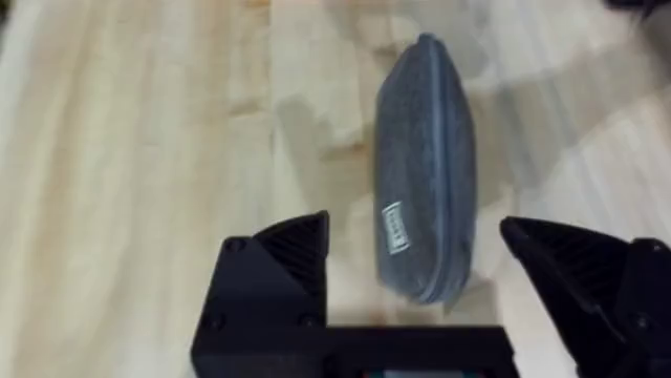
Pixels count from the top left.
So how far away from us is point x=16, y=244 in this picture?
About 13.9 in
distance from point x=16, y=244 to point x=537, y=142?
About 19.6 in
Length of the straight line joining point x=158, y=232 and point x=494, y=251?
About 11.8 in
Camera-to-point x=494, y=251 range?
About 13.1 in
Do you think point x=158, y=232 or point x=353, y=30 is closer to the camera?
Point x=158, y=232
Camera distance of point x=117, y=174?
About 14.6 in
